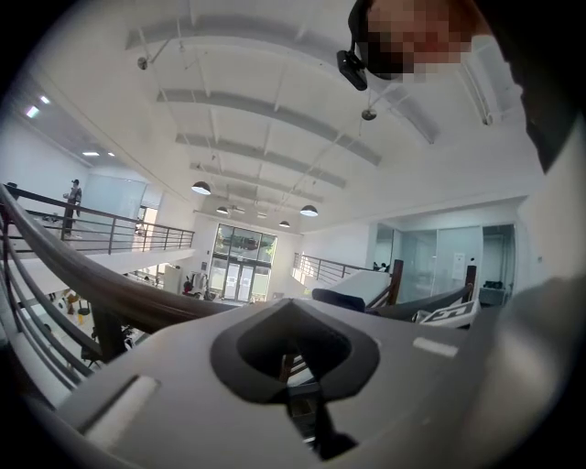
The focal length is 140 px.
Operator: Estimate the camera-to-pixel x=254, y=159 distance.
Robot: 9.1 feet
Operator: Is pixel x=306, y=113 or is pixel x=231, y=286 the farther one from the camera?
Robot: pixel x=231, y=286
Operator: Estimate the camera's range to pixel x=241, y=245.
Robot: 18.2 feet
